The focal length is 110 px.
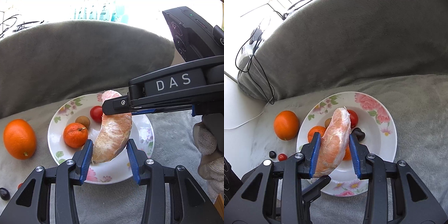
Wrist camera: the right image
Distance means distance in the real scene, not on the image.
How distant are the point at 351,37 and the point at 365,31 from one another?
27 mm

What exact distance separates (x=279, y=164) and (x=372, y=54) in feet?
0.717

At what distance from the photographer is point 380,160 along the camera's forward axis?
7.2cm

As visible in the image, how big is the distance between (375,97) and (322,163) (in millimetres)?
151

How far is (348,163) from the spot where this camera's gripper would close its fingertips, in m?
0.064

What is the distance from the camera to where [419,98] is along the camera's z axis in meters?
0.146

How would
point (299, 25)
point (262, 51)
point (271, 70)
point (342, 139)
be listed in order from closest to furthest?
point (342, 139) < point (299, 25) < point (262, 51) < point (271, 70)

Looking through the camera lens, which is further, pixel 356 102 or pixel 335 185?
pixel 356 102

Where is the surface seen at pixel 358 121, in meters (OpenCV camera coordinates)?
(0.036, 0.015, 0.173)

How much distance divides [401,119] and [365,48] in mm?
141

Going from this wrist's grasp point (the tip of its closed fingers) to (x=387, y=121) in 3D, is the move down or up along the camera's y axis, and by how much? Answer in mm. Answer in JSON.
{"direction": "up", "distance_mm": 20}

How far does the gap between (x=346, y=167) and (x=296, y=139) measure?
14.7 cm

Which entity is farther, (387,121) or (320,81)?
(320,81)

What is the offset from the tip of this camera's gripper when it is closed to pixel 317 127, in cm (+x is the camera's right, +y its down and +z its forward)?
(-3.1, -0.6, 5.6)

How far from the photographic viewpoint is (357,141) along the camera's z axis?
10.1 cm

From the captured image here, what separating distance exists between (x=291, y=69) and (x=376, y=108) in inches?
8.64

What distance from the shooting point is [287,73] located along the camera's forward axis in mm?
256

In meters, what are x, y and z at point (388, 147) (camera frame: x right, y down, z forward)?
(0.071, 0.048, 0.124)

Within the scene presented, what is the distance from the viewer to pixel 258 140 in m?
0.346

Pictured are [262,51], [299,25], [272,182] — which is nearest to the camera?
[272,182]

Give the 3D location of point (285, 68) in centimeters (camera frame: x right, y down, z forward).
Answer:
(-13.1, -11.2, 23.7)

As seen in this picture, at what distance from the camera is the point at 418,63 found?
6.00 inches

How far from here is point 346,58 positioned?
19.6 centimetres

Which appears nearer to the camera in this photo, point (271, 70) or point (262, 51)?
point (262, 51)

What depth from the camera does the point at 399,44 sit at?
5.36 inches

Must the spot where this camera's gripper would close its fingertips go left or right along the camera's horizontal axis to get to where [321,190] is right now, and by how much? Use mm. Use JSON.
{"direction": "left", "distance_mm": 20}

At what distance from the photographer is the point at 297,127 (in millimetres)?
239
